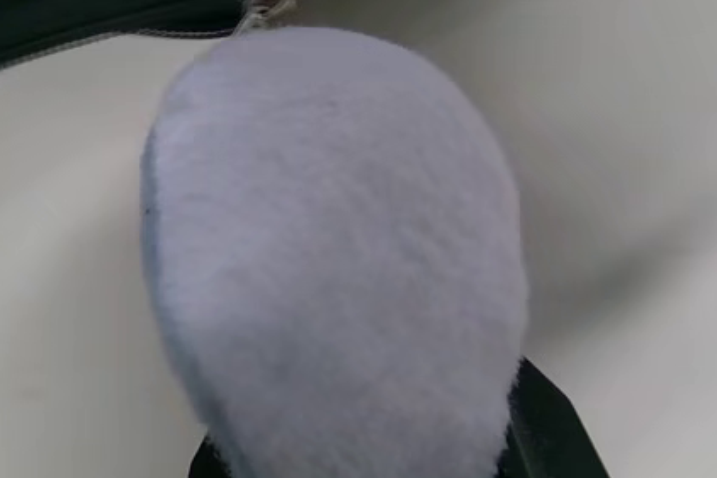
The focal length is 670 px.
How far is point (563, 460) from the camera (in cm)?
6.4
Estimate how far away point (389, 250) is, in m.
0.063
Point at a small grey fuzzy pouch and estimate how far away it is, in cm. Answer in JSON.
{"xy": [338, 284], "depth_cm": 6.1}
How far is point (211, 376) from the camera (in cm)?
6.1
